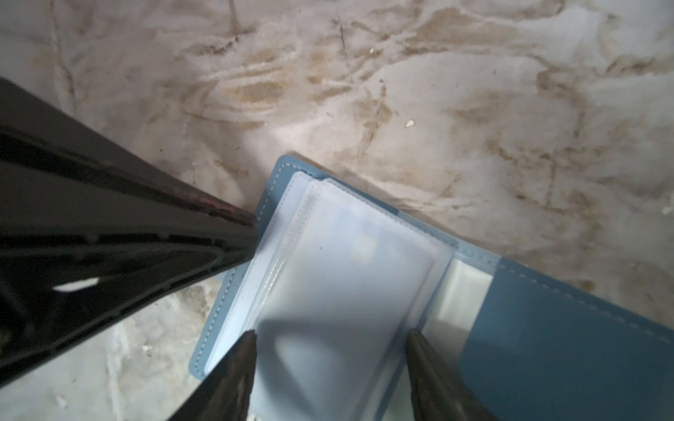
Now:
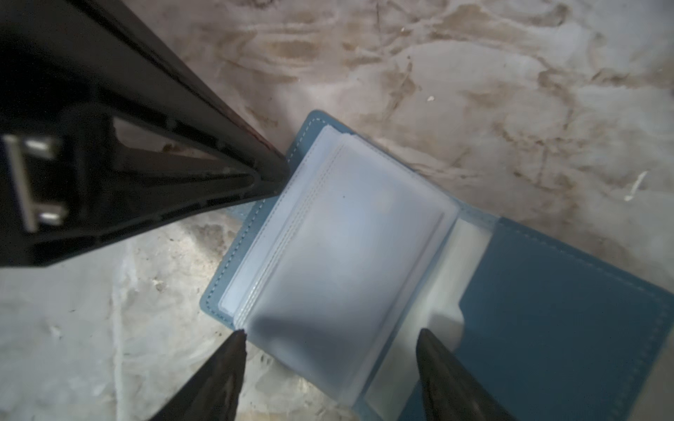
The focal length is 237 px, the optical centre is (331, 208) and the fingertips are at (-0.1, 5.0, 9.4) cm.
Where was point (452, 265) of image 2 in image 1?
[451, 309]
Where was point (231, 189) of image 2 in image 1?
[194, 268]
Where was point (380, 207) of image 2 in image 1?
[361, 257]
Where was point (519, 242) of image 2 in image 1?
[525, 287]
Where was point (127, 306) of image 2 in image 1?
[122, 373]
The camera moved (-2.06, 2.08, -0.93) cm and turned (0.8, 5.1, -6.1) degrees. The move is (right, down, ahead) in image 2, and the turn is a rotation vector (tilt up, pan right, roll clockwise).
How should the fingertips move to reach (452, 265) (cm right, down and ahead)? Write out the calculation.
Same point in image 1: (451, 309)
Lens distortion: small
Without the rotation = (451, 309) rotated by (-0.8, -5.1, 6.1) degrees = (415, 320)
Disparity in y = 320 - 265 = 55 px
Pixels from centre = 320 - 208 = 112 px
Depth = (focal length * move down - pixels from centre * move ahead) / disparity = (237 * 2.08 - 112 * (-0.93)) / 55 = (492.96 - (-104.16)) / 55 = 597.12 / 55 = 10.9 cm
Right of the camera = (x - centre x) * depth / focal length = (452 - 331) * 10.9 / 237 = 5.6 cm
Down from the camera = (y - centre y) * depth / focal length = (265 - 208) * 10.9 / 237 = 2.6 cm
Offset = (right, down, depth) - fingertips = (5.6, 2.6, 10.9) - (-0.1, 5.0, 9.4) = (5.7, -2.4, 1.5) cm
Is that point where the fingertips would close? no
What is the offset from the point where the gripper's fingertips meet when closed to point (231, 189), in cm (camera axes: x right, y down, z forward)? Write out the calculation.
Same point in image 1: (194, 268)
Lens distortion: small
Without the rotation = (194, 268) rotated by (-0.8, -5.1, 6.1) degrees = (157, 258)
Disparity in x = 157 - 231 = -74 px
Pixels from centre = 157 - 331 = -174 px
Depth = (focal length * move right - pixels from centre * move ahead) / disparity = (237 * (-2.06) - (-174) * (-0.93)) / (-74) = (-488.22 - 161.82) / (-74) = -650.04 / (-74) = 8.8 cm
Right of the camera = (x - centre x) * depth / focal length = (231 - 331) * 8.8 / 237 = -3.7 cm
Down from the camera = (y - centre y) * depth / focal length = (189 - 208) * 8.8 / 237 = -0.7 cm
Offset = (right, down, depth) - fingertips = (-3.7, -0.7, 8.8) - (-0.1, 5.0, 9.4) = (-3.6, -5.7, -0.6) cm
Is that point where the fingertips would close? no
